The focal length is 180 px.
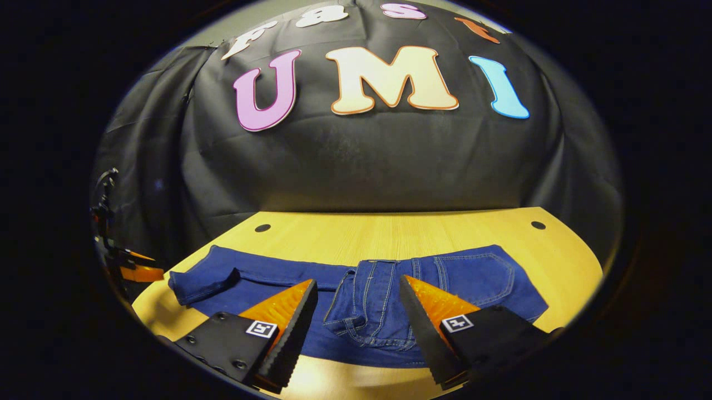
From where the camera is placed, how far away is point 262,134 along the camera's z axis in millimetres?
477

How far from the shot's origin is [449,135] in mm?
414

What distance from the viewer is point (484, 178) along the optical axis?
17.36 inches

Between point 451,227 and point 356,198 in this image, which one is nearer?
point 451,227

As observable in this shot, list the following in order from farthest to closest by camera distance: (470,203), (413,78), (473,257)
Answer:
(470,203) → (413,78) → (473,257)

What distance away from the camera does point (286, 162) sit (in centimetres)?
51.3

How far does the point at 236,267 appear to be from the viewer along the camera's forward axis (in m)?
0.28

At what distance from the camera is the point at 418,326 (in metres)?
0.08

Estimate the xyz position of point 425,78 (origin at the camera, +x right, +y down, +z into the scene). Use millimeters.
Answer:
(197, -412, 359)

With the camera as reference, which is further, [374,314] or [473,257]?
[473,257]

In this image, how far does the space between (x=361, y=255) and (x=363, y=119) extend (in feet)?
1.28

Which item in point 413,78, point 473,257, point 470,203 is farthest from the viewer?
point 470,203

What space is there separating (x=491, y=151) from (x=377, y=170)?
36.8 cm

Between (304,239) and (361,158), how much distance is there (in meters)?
0.29

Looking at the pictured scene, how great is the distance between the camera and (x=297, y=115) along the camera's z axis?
1.458 feet

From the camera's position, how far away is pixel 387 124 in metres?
0.43

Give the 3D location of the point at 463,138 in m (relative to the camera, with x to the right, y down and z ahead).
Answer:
(0.302, -0.215, 0.408)

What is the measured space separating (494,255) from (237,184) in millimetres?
810

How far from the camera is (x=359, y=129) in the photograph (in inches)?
17.58

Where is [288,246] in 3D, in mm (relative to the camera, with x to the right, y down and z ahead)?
(-164, 116, 393)

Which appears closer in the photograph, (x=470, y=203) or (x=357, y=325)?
(x=357, y=325)

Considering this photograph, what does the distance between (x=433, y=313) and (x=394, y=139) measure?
0.46 m

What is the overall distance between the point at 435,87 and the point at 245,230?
76.8 cm
